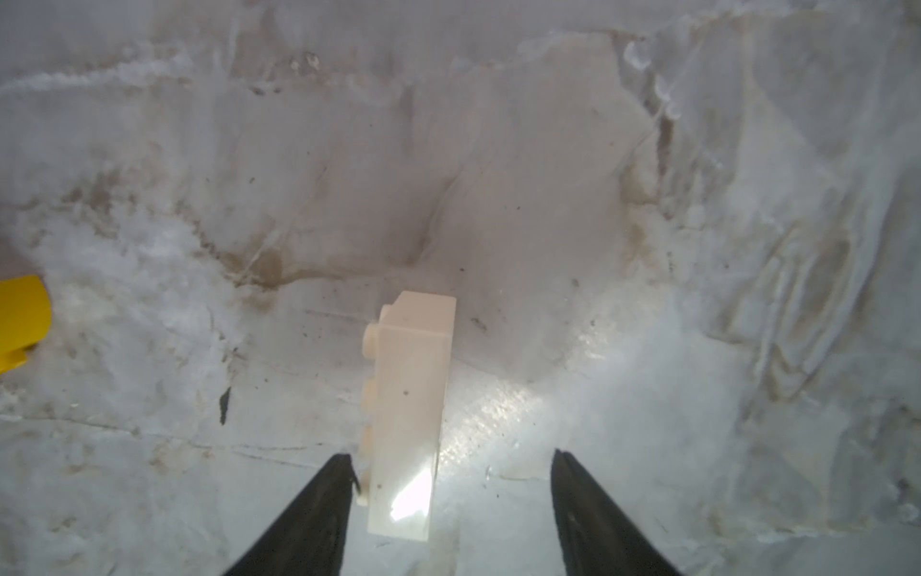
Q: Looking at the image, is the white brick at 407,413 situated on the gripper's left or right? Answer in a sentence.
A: Horizontally, the white brick at 407,413 is offset from the gripper to the left.
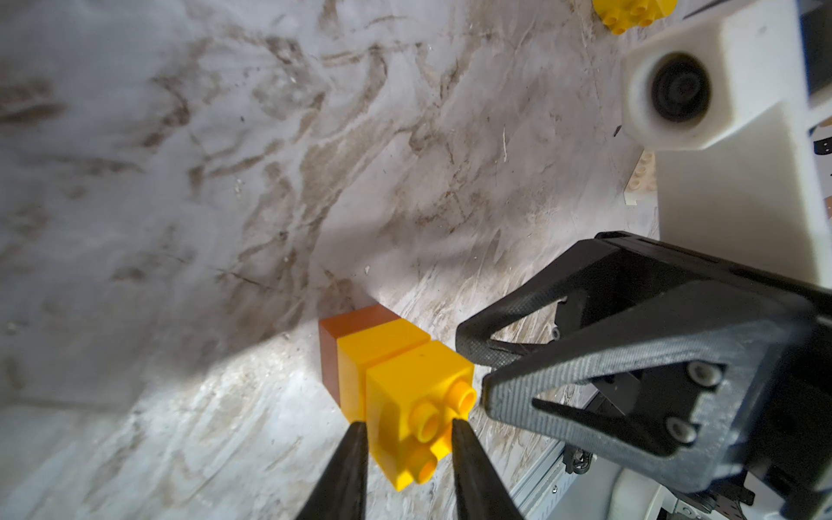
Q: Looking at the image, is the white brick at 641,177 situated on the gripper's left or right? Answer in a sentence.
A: Horizontally, the white brick at 641,177 is offset from the gripper to the right.
